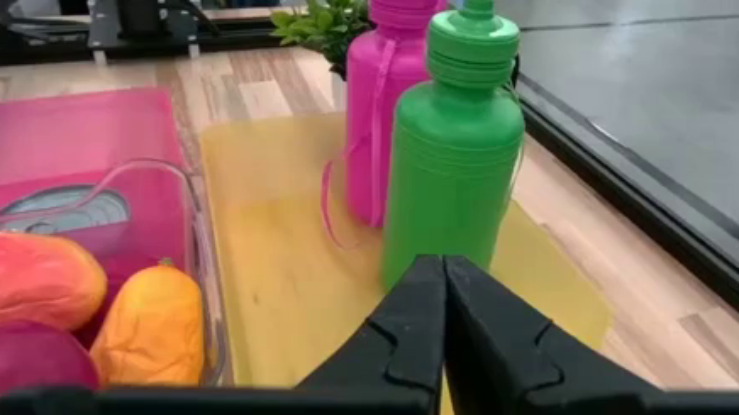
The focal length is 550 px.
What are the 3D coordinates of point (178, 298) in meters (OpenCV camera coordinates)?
(-0.082, 0.039, 0.242)

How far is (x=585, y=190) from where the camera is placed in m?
0.491

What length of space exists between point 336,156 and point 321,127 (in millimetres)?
30

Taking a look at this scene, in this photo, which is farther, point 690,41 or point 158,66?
point 690,41

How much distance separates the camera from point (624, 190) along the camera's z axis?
1.515 feet

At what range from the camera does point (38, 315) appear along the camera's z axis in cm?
23.4

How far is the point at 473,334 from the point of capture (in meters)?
0.077

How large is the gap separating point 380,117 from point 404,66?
3.8 cm

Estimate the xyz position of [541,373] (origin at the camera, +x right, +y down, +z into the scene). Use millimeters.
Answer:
(19, 18, 61)

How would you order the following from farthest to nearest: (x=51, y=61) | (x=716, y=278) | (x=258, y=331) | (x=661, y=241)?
(x=51, y=61) → (x=661, y=241) → (x=716, y=278) → (x=258, y=331)

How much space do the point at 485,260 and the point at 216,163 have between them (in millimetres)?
221

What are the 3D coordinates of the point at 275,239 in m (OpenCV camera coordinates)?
(-0.070, 0.024, 0.415)

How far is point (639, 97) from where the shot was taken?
2.812 m

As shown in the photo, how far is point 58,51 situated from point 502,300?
713 millimetres

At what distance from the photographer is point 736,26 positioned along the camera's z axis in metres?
3.907

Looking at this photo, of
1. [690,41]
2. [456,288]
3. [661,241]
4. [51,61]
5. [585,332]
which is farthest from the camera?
[690,41]

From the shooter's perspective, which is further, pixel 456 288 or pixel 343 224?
pixel 343 224

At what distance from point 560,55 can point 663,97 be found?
66.9 centimetres

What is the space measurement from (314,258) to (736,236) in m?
1.981

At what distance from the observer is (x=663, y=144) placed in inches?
94.61

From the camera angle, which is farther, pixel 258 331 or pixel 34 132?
pixel 34 132

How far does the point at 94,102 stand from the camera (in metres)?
0.434

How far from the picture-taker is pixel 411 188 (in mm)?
315
